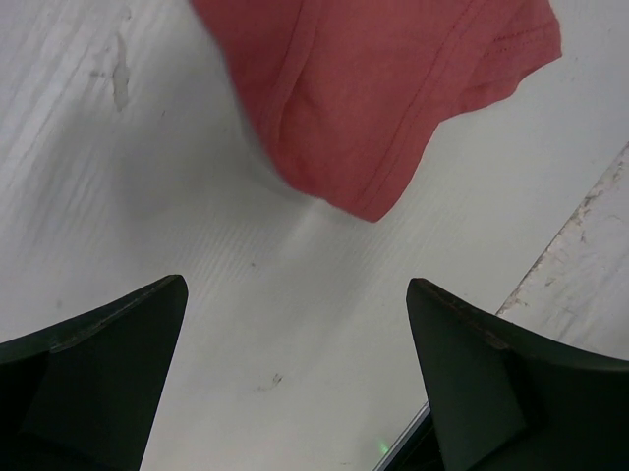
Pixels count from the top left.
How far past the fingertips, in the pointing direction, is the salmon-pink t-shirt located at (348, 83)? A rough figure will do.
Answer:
Roughly 0.09 m
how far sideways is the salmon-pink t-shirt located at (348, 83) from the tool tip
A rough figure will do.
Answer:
Right: 0.02 m
